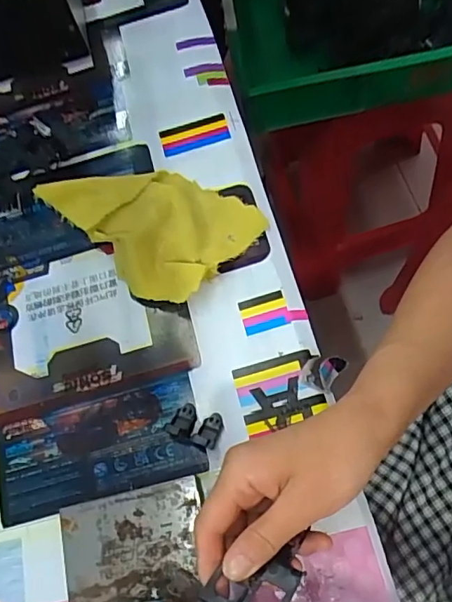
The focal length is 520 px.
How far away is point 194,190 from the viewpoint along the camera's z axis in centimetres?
47.5

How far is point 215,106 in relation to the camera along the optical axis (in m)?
0.524

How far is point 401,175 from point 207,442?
1173 mm

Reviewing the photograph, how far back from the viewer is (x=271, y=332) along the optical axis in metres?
0.404

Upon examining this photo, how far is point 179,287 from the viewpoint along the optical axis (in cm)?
43.4

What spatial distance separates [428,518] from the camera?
407 mm

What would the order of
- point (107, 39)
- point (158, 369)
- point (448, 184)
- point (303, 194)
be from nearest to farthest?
point (158, 369)
point (107, 39)
point (448, 184)
point (303, 194)

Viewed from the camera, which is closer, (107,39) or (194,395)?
(194,395)

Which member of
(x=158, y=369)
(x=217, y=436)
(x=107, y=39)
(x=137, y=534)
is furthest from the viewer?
(x=107, y=39)

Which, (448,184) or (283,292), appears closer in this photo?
(283,292)

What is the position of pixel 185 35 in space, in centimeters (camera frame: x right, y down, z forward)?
(-3.8, -25.7, 58.1)

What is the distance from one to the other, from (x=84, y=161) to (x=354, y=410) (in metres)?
0.358

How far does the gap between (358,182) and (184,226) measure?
103.4 cm

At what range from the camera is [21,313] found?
449 mm

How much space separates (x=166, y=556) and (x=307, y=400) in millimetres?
145

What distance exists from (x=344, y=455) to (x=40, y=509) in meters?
0.227

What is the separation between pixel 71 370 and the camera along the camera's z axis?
416 millimetres

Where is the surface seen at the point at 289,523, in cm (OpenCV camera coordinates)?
(3.5, 12.3, 27.0)

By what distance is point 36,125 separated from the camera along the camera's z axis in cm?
49.8

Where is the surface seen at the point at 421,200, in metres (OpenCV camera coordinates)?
(0.509, -0.246, 1.395)

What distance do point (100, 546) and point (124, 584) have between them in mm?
30

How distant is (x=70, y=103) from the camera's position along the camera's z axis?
550 millimetres

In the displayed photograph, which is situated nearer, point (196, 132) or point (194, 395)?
point (194, 395)
